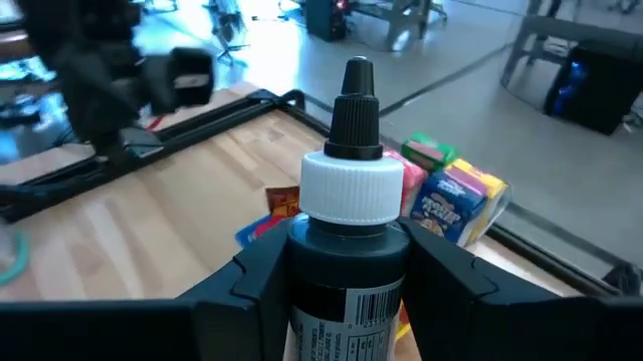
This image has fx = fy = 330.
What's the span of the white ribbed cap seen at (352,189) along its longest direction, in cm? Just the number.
2.7

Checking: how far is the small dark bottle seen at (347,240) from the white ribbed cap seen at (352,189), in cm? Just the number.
1.4

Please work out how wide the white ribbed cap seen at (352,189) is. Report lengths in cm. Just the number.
1.6

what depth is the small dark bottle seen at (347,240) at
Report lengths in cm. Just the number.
8.5

